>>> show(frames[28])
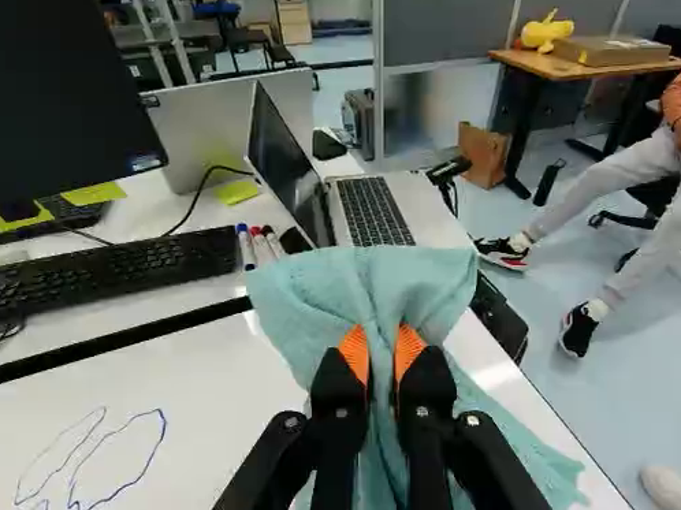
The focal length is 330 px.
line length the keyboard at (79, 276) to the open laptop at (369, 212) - 18.0 in.
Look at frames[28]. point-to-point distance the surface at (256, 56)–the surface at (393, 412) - 218.1 in.
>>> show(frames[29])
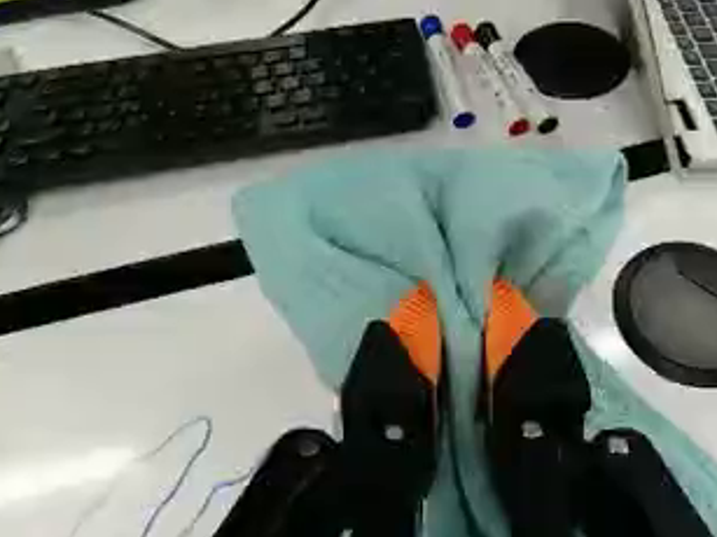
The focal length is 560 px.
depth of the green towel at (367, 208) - 6.7 in.
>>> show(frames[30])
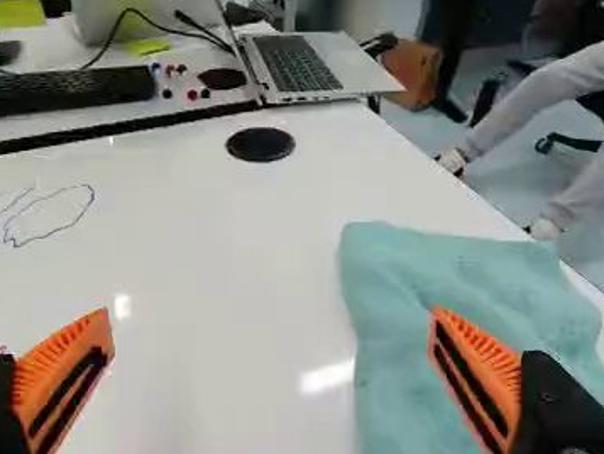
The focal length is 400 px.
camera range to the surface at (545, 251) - 14.5 in.
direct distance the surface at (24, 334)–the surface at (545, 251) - 17.1 in.
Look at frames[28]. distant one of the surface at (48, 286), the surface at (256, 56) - The surface at (256, 56).
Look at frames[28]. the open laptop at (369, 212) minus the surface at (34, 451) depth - 10.3 in.
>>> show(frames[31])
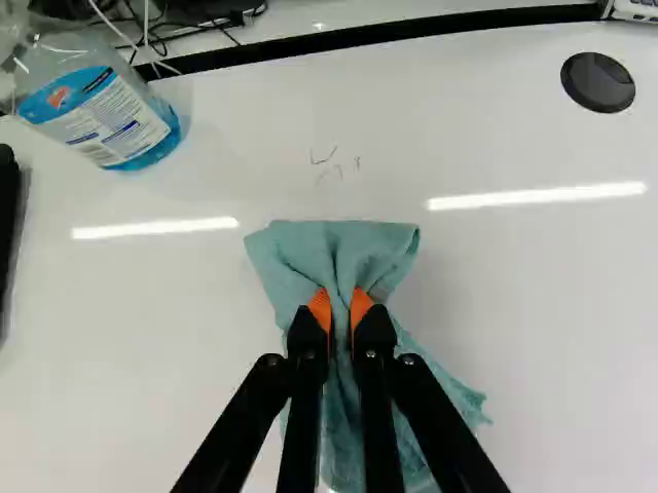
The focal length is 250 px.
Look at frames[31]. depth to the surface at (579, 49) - 11.5 in.
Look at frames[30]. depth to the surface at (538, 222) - 57.0 in.
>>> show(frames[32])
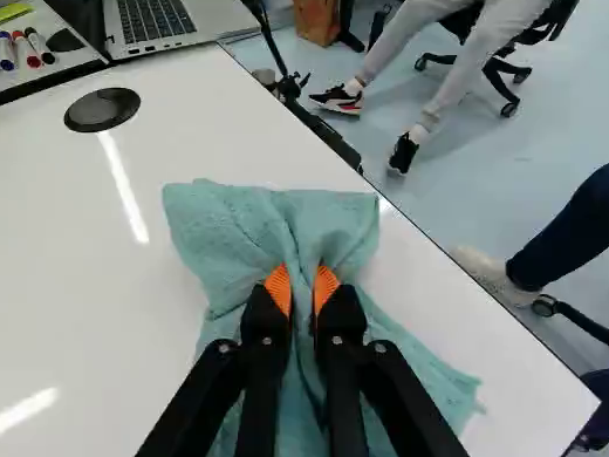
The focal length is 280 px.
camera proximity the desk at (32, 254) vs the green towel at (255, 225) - The green towel.
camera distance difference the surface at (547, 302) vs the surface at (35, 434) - 29.2 in.
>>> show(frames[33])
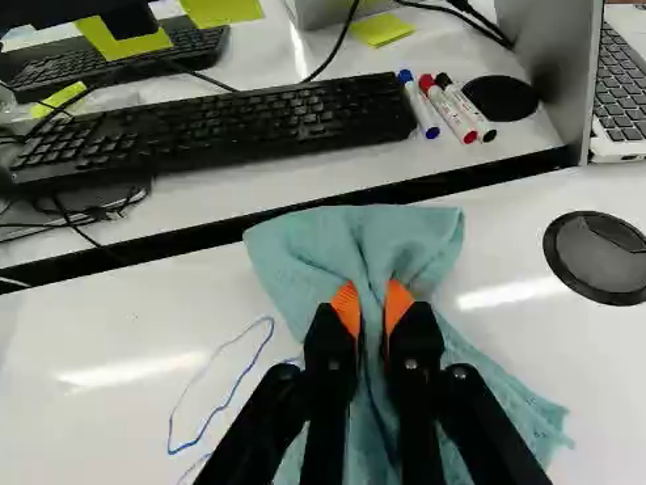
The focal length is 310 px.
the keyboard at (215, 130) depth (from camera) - 13.7 in.
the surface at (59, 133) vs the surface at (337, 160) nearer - The surface at (337, 160).
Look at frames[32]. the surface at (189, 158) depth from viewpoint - 11.6 in.
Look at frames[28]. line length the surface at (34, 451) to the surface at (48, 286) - 9.3 in.
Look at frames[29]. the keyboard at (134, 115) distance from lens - 16.4 in.
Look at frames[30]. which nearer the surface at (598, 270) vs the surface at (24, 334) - The surface at (24, 334).
